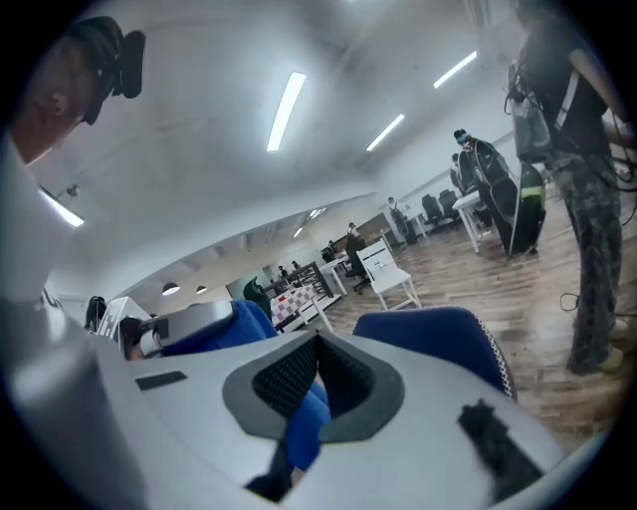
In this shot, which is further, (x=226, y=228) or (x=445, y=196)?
(x=445, y=196)

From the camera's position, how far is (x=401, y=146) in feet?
11.88

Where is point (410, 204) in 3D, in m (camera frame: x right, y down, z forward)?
(2.949, -1.678, 4.356)

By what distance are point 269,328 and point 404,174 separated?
536.3 cm

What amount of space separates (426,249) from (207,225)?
4.63 meters

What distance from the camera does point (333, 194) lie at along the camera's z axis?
12.871 feet

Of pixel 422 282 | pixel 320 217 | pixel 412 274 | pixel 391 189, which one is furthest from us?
pixel 320 217

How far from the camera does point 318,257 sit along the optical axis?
621.6 cm

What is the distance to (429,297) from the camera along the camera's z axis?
148.7cm

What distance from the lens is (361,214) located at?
580.3cm

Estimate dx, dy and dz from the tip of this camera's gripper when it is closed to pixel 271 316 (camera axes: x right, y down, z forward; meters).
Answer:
(-0.364, 0.399, 0.929)

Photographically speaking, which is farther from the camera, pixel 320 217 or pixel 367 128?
pixel 320 217

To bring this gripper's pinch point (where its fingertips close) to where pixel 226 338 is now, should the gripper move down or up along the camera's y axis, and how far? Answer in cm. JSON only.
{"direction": "down", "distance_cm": 2.2}

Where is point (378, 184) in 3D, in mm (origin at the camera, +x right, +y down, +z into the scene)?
(2046, -2516, 4822)

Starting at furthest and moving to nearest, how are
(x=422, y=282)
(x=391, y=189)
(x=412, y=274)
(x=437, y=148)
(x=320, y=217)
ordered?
1. (x=320, y=217)
2. (x=391, y=189)
3. (x=437, y=148)
4. (x=412, y=274)
5. (x=422, y=282)

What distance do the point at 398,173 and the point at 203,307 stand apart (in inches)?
215.42

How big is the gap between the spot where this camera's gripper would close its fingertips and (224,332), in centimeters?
8.5

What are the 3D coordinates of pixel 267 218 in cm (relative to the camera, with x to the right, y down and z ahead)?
(-110.7, -75.9, 292.0)

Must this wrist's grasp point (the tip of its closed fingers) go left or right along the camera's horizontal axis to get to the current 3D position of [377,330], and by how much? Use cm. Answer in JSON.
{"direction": "right", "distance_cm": 14.4}

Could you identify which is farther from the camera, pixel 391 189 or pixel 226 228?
pixel 391 189

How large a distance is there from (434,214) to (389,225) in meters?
1.66

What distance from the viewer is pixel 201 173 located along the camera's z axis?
2360mm

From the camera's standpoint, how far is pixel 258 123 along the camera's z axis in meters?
2.03

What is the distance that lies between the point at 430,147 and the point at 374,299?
434.3cm

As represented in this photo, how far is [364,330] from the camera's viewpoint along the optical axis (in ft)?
1.18

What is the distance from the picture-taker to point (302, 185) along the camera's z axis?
3.53 meters

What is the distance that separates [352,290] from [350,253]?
83.7 centimetres
